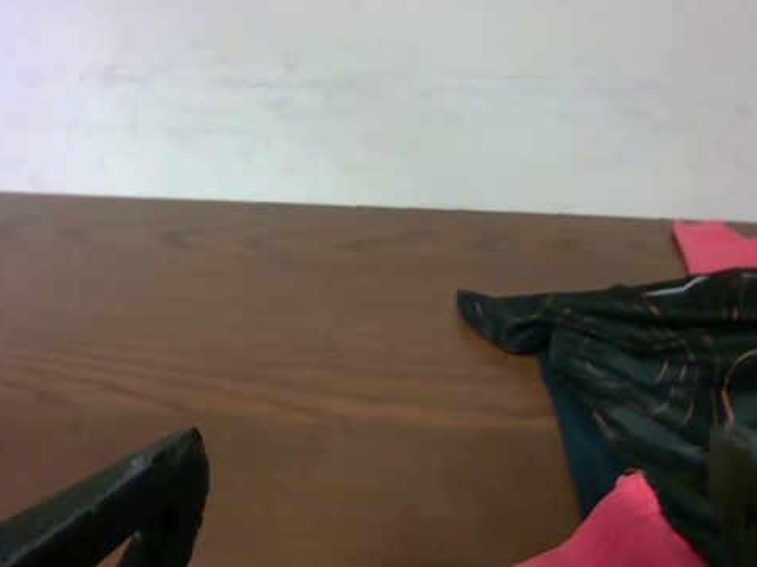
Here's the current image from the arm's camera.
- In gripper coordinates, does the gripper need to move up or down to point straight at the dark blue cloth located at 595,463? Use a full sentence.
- For pointing at the dark blue cloth located at 595,463, the required vertical shift in the tool frame is down.
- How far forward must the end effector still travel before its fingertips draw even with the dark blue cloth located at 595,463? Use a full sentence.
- Moving straight along its axis, the tool tip reaches the level of the dark blue cloth located at 595,463 after 0.151 m.
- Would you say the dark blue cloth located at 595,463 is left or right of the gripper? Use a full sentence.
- For alignment with the dark blue cloth located at 595,463, the direction of travel is right.
